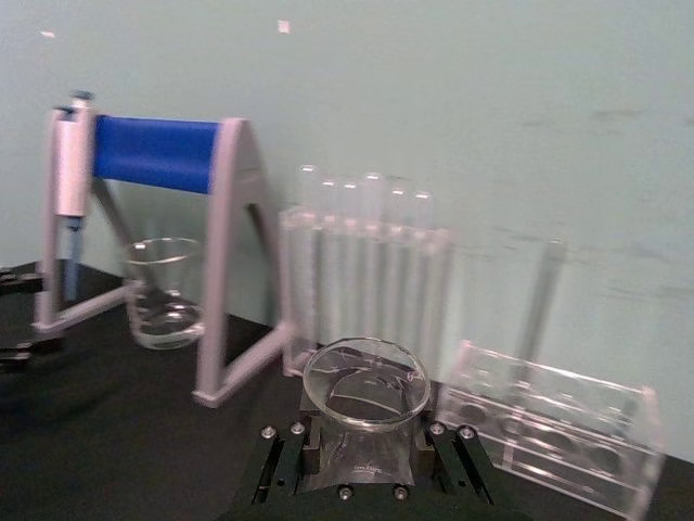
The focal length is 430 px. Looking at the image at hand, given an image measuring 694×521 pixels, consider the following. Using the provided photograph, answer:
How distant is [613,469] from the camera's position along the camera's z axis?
346mm

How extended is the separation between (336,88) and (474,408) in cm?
34.0

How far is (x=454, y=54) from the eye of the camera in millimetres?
357

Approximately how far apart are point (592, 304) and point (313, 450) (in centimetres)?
32.3

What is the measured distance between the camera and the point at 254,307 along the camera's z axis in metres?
0.583

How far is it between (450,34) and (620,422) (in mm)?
368

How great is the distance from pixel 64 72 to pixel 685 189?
2.497ft

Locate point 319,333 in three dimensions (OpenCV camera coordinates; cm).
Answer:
(-3.1, 9.1, 53.1)

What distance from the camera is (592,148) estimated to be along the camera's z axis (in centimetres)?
32.9

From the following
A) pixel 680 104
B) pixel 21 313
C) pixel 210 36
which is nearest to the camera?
pixel 680 104

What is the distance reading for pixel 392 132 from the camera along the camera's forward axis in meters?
0.408

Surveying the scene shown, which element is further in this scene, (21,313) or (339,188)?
(21,313)

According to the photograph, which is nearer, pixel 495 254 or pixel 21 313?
pixel 495 254

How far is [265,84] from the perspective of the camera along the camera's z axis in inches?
18.15

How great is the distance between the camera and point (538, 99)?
13.27 inches

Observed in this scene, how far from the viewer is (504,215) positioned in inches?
14.96

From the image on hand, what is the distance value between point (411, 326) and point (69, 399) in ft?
1.176

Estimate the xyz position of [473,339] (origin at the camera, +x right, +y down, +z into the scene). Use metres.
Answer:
(0.132, 0.080, 0.436)

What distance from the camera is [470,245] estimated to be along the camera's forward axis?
40.6 cm

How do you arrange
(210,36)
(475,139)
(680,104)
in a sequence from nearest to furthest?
1. (680,104)
2. (475,139)
3. (210,36)

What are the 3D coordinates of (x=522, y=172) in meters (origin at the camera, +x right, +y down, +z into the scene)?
(0.151, -0.075, 0.361)

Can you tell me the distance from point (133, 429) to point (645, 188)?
47.8cm

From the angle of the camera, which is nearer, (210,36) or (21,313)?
(210,36)
